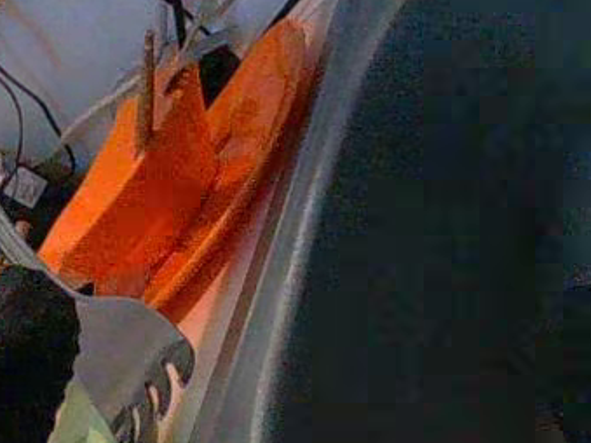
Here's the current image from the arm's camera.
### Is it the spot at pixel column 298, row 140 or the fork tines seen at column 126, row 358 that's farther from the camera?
spot at pixel column 298, row 140

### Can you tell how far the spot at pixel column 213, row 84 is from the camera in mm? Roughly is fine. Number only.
537

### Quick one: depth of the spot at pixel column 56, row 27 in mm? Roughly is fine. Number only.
577

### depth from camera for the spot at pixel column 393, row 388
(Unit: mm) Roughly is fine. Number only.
276

